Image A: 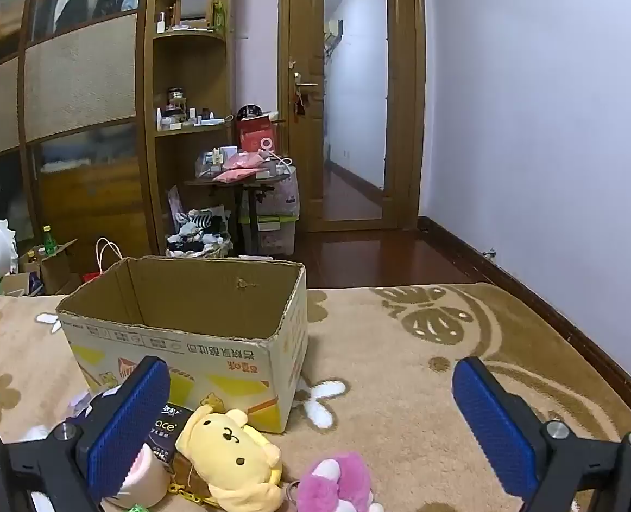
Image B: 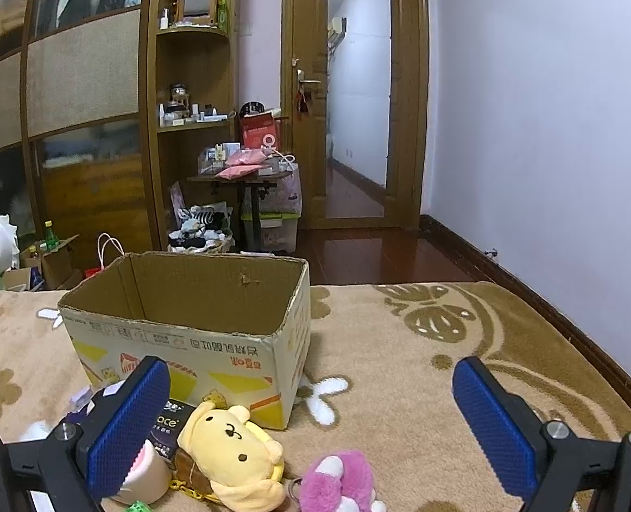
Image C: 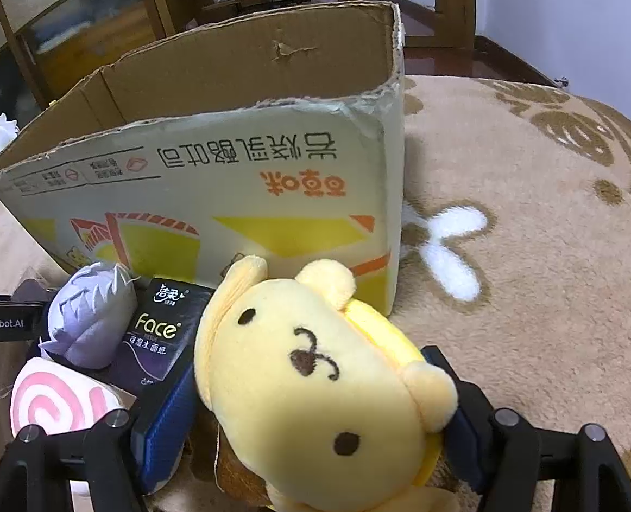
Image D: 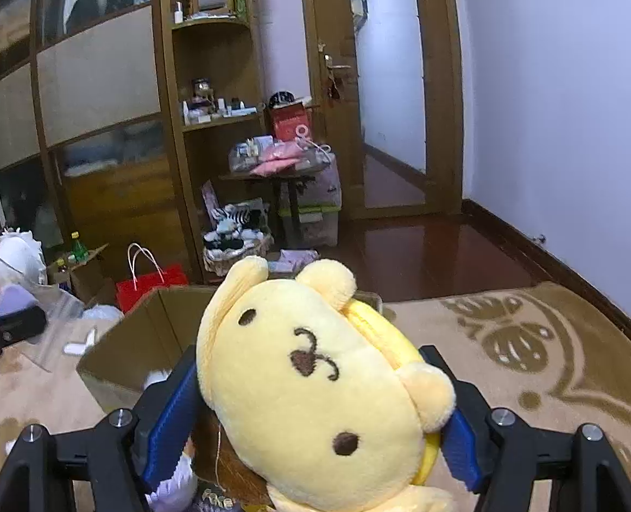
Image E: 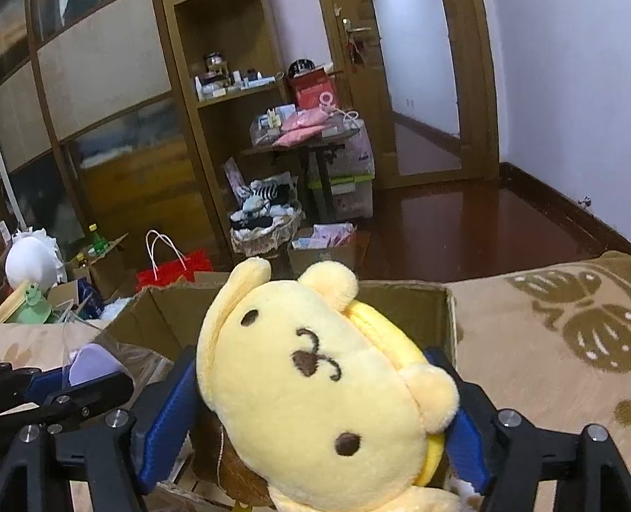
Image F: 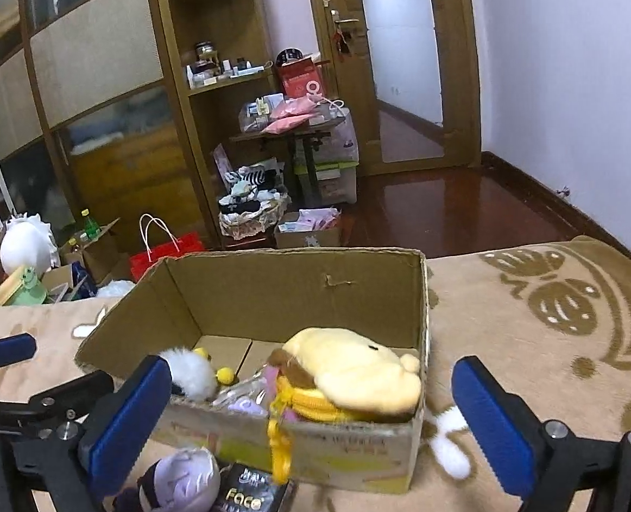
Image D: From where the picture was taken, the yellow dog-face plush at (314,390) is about 7.9 cm away.
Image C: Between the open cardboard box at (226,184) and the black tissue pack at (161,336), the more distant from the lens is the black tissue pack.
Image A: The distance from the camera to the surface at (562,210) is 101.7 cm.
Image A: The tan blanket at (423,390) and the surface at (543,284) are 117.0 cm apart.
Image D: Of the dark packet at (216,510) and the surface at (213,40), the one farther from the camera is the surface at (213,40).
